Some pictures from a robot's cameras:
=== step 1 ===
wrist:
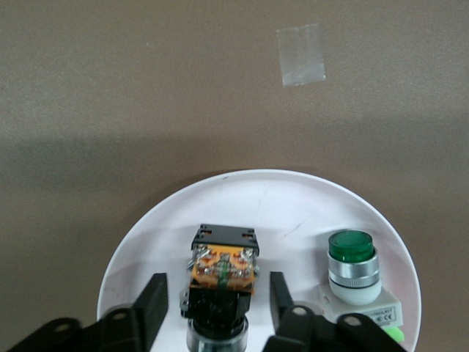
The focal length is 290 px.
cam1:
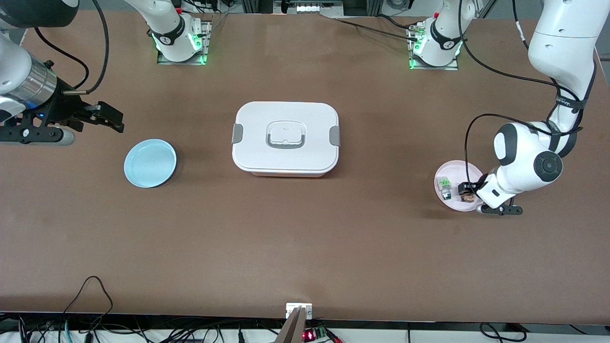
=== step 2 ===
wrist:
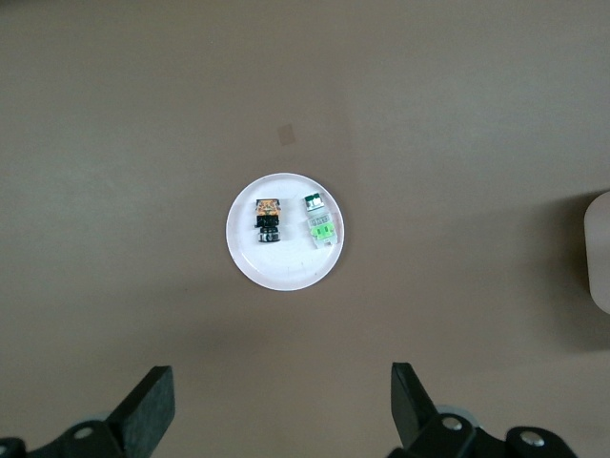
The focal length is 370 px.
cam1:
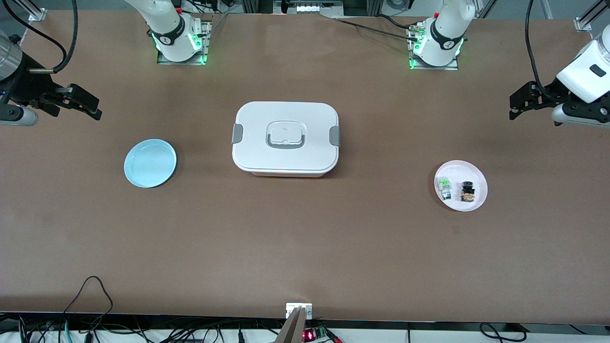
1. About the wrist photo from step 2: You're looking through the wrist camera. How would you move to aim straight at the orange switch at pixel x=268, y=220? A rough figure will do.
Left: 2 inches, then up: 2 inches.
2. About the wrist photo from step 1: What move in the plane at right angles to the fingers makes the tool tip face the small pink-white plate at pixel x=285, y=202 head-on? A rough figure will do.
Right: 1 inch, then up: 2 inches.
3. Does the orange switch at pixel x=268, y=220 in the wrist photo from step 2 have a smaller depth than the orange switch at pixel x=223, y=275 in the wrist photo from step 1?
No.
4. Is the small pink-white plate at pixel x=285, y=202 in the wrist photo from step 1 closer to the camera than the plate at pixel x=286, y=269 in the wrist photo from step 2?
Yes.
